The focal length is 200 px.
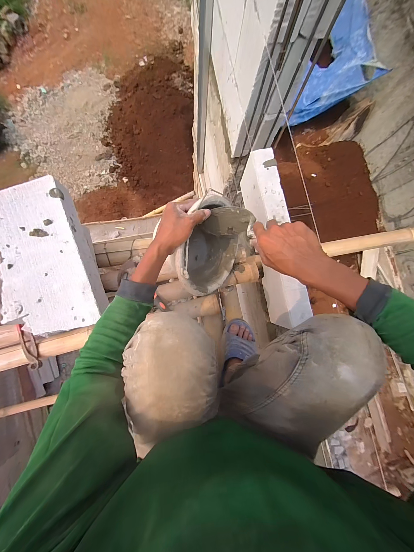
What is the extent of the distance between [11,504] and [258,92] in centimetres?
89.9

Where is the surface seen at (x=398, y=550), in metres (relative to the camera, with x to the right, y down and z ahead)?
(0.166, 0.237, 0.171)

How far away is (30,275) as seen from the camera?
1.459ft

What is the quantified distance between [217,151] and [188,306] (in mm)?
919

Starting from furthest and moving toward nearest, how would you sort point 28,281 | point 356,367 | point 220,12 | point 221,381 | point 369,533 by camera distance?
1. point 220,12
2. point 221,381
3. point 28,281
4. point 356,367
5. point 369,533

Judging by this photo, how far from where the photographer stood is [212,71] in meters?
0.94

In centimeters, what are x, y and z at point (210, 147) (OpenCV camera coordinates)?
(2.4, -81.2, 125.0)

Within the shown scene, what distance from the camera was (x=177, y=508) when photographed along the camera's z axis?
19.5cm

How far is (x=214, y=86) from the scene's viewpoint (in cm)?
93.5

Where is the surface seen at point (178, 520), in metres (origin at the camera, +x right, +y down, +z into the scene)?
(-0.026, 0.230, 0.185)

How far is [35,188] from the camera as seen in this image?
1.594ft

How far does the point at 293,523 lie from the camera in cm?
18.3

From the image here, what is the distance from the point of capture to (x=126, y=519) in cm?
18.4

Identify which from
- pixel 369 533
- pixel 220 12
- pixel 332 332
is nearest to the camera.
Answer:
pixel 369 533

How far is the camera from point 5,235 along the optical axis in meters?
0.46

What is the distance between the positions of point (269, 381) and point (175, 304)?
0.37 m

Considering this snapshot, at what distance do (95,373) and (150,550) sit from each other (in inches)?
8.71

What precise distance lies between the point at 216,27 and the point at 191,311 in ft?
3.58

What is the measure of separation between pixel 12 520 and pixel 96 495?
0.213 ft

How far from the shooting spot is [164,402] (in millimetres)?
258

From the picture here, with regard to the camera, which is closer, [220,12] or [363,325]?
[363,325]

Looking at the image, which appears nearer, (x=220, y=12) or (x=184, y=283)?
(x=184, y=283)

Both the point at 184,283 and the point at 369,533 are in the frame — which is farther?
the point at 184,283
